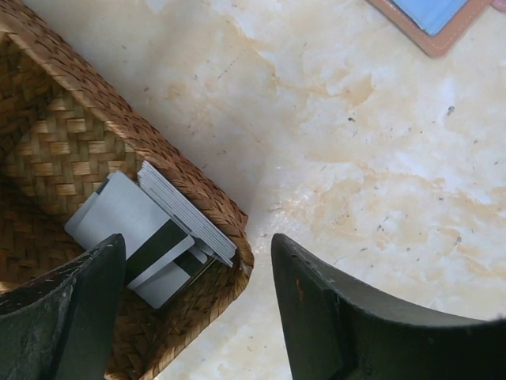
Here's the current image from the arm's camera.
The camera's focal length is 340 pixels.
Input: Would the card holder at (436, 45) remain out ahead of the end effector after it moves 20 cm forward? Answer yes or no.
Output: no
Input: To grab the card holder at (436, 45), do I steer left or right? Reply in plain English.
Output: Right, that's it.
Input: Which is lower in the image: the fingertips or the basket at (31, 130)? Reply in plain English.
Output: In the image, the fingertips appear lower than the basket at (31, 130).
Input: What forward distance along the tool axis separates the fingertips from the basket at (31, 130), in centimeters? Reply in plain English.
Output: Approximately 9.4 cm.
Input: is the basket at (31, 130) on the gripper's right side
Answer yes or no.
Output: no
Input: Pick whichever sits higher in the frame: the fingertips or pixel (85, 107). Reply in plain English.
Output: In the frame, pixel (85, 107) appears higher than the fingertips.
